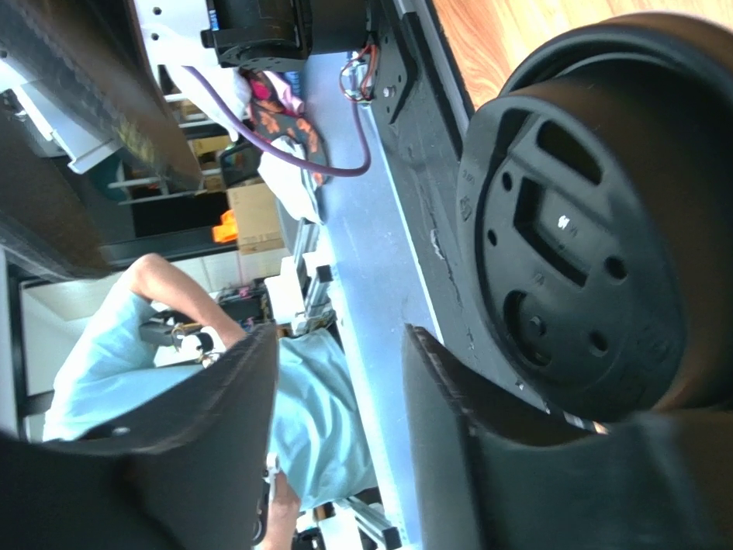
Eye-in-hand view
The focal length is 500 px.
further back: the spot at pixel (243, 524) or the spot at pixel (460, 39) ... the spot at pixel (460, 39)
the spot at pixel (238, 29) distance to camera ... 39 cm
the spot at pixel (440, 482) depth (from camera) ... 9 cm
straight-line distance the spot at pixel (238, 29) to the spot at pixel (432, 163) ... 19 cm
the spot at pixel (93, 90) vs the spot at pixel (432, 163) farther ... the spot at pixel (432, 163)
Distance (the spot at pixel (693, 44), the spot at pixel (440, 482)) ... 9 cm
